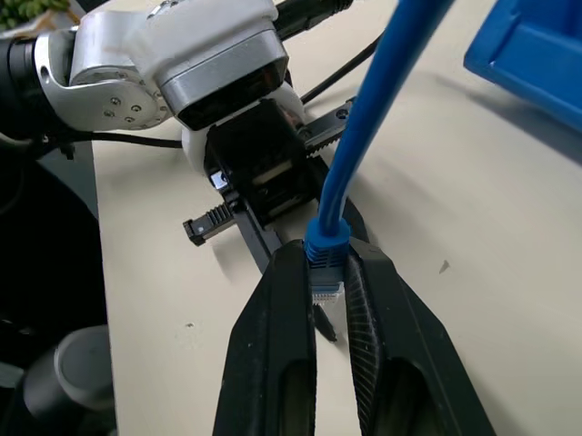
**What is the direct line distance between pixel x=509, y=43 and pixel x=457, y=88? Use centimetres. Answer in JSON.**
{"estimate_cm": 5.8}

**Report the depth value at pixel x=509, y=43. Use centimetres. Answer in JSON.**
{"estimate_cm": 17.5}

**what is the distance from camera to pixel x=446, y=267 minus the distance to pixel x=175, y=36
Use centimetres. Answer in JSON.**
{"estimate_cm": 5.9}

